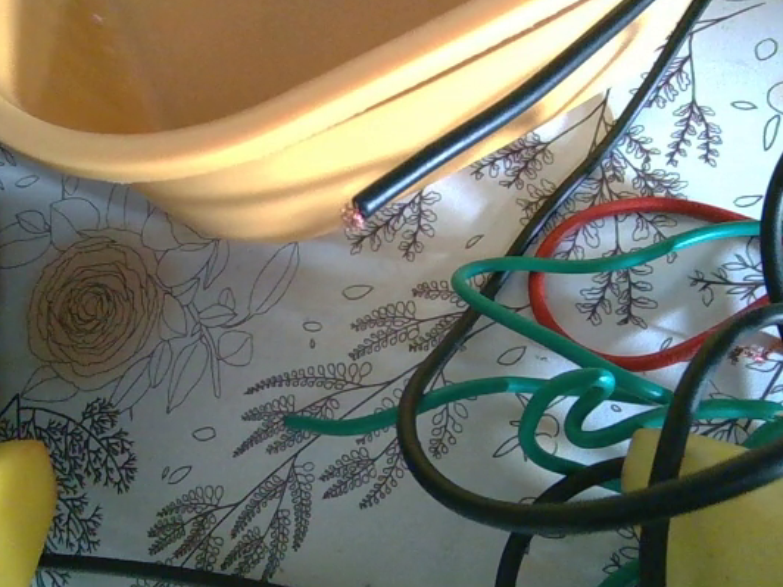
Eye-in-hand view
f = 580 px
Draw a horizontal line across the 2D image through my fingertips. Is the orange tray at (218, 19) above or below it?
Above.
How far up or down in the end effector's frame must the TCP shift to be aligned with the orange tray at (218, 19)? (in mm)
Up 61 millimeters.
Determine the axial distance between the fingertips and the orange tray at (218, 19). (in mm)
Approximately 111 millimeters.
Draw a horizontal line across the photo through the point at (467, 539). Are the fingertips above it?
Yes.
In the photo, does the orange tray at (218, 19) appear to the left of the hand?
yes
